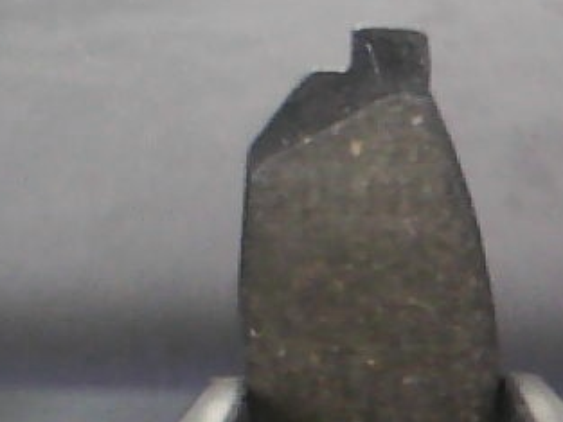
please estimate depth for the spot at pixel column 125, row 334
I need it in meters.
About 0.546 m
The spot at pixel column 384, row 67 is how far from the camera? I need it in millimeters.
About 129 mm
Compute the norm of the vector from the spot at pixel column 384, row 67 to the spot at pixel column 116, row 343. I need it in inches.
About 17.5 in
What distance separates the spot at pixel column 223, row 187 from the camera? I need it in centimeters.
About 61.7 cm
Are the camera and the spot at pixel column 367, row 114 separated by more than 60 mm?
Yes
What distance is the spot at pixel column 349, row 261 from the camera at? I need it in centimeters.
About 12.0 cm
